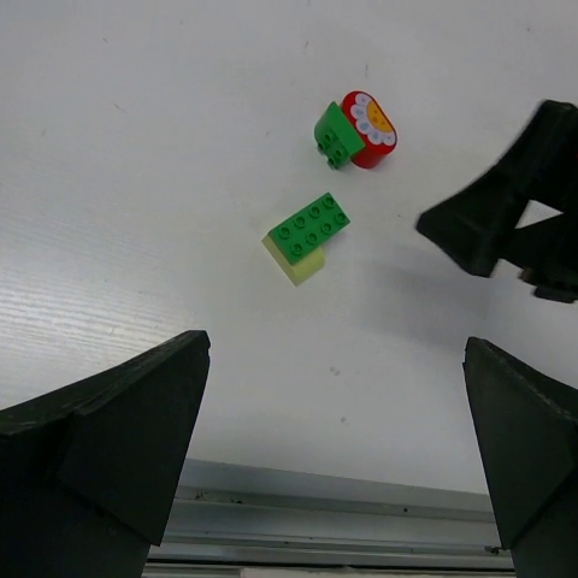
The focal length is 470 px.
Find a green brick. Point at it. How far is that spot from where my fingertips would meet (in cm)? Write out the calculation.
Where the fingertips would meet: pixel (333, 346), depth ~ 14.9 cm
Green brick: pixel (322, 219), depth ~ 38.3 cm
Ahead = object depth - fingertip depth = 38.3 - 14.9 = 23.4 cm
Right of the fingertips ~ -1.9 cm
Down from the fingertips ~ -7.6 cm
Distance = sqrt(ahead**2 + right**2 + down**2) = sqrt(23.4**2 + (-1.9)**2 + (-7.6)**2) = 24.7 cm
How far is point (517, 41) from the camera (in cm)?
57.3
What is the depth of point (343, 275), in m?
0.414
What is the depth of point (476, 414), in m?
0.134
